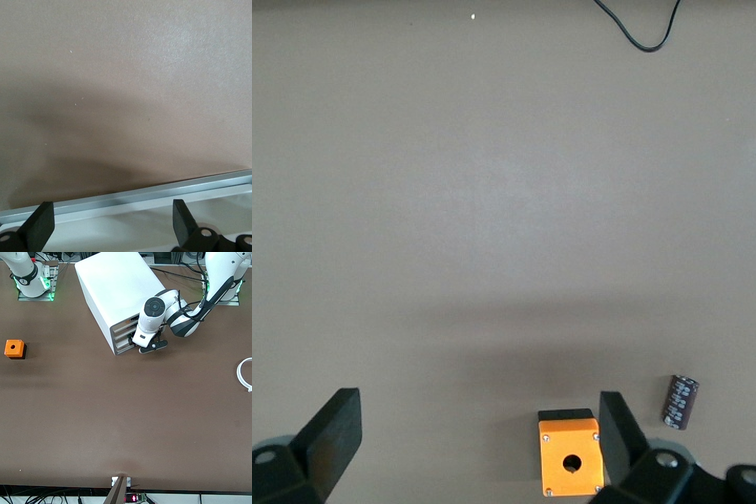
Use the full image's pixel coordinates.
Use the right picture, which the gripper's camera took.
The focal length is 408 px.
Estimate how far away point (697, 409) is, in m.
0.533
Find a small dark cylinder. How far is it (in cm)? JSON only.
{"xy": [682, 401], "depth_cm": 50.5}
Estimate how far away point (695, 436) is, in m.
0.534
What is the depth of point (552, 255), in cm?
52.9
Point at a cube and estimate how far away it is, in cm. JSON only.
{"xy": [569, 458], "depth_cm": 49.4}
